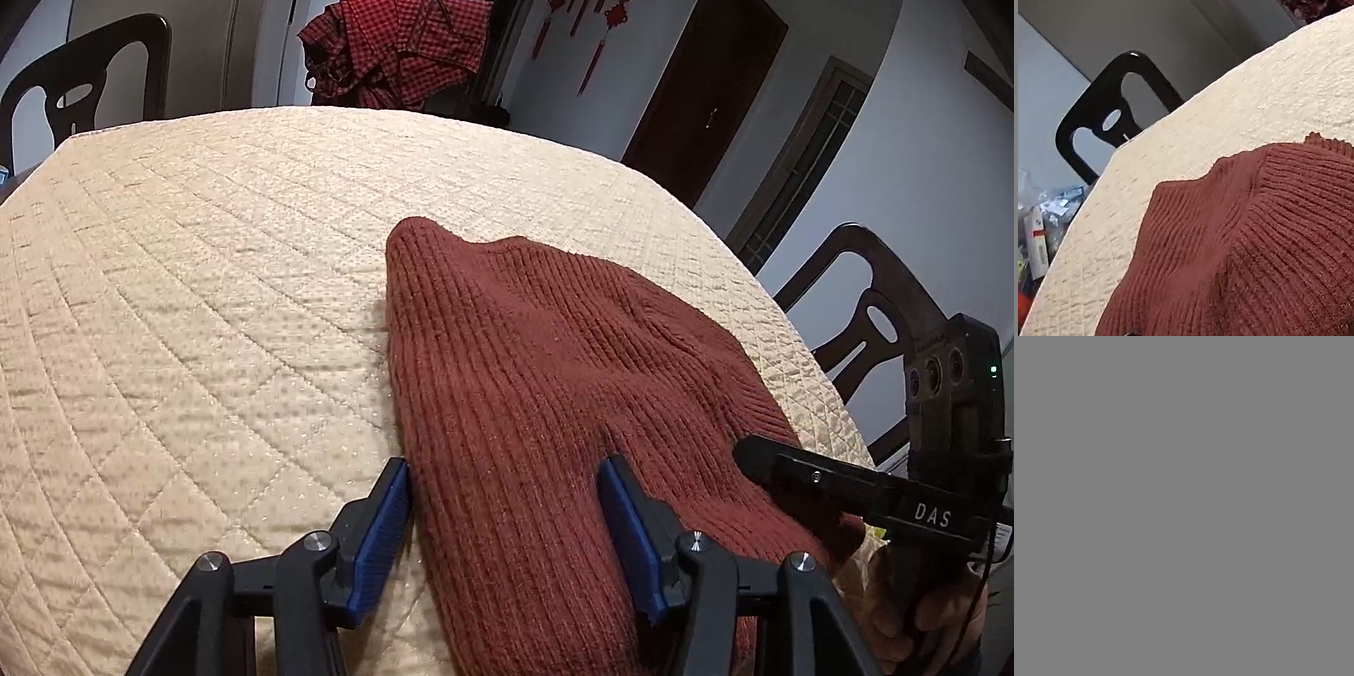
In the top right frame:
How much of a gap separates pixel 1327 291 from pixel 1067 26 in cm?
135.2

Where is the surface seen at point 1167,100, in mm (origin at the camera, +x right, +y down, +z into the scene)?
(-49, -162, 876)

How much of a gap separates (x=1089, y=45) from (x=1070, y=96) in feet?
0.639

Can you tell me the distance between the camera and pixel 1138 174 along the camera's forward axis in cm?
53.2

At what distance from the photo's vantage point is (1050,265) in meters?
0.635

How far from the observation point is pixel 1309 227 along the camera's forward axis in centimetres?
11.1

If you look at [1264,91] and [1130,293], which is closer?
[1130,293]

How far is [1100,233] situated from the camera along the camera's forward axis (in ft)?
1.593

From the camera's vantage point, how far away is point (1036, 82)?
4.027ft

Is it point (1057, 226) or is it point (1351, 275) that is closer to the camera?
point (1351, 275)

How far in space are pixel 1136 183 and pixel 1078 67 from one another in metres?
0.977

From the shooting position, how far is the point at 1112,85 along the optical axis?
0.910m

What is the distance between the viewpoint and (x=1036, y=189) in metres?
0.716

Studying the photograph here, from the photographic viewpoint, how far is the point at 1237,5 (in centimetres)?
104.8

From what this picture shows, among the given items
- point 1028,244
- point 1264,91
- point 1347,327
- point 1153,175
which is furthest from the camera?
point 1028,244

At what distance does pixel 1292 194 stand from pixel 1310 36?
34.8 centimetres

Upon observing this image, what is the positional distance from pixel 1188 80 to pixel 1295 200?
111.0 cm

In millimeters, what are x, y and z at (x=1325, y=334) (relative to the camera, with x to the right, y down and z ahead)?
(35, 43, 81)

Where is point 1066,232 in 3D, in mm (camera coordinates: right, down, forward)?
(-242, 112, 691)

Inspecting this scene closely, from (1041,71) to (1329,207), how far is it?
133.9cm

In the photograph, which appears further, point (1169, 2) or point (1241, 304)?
point (1169, 2)

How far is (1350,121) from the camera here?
0.211 metres

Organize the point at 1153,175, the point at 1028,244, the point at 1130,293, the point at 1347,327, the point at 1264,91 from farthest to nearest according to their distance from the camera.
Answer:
the point at 1028,244 > the point at 1153,175 > the point at 1264,91 > the point at 1130,293 > the point at 1347,327
